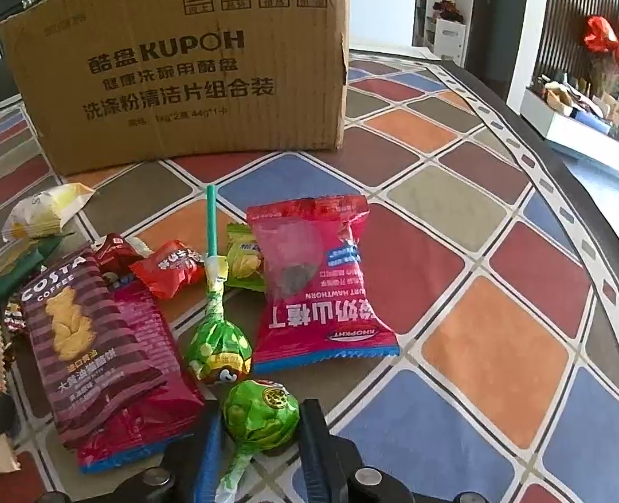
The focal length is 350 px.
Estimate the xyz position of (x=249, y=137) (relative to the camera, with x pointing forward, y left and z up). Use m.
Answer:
(0.238, 0.039, 0.081)

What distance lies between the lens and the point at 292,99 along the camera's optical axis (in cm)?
21.7

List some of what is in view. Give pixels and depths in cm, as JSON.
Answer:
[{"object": "Costa biscuit pack", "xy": [84, 345], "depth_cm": 10.8}, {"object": "cardboard box", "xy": [187, 70], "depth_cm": 19.4}, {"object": "green lollipop", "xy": [262, 416], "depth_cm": 9.8}, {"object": "red hawthorn pack", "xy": [313, 287], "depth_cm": 13.4}]

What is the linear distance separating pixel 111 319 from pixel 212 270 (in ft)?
0.143

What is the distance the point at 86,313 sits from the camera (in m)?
0.118

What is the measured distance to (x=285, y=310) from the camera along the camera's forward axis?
13.1 cm

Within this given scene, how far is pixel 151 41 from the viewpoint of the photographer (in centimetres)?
17.5

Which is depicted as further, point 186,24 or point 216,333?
point 186,24

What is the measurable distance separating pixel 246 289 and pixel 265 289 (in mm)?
22

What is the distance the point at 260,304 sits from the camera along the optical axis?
0.154 m

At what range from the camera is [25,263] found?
5.54 inches

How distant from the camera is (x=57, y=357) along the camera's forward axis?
104 mm

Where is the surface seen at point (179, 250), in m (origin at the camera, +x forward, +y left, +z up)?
(0.150, 0.057, 0.001)

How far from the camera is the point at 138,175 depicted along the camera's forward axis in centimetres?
23.4

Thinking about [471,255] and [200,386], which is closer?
[200,386]

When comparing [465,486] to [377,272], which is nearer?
[465,486]

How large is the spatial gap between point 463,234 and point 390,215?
4.6 cm

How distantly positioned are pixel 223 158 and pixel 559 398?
251 mm
